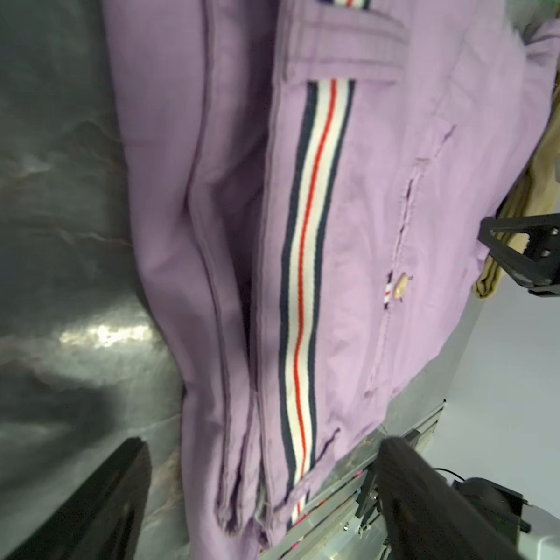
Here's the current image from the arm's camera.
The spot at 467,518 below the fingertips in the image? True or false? True.
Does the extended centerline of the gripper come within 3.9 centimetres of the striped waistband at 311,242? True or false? False.
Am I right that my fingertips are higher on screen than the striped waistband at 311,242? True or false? False.
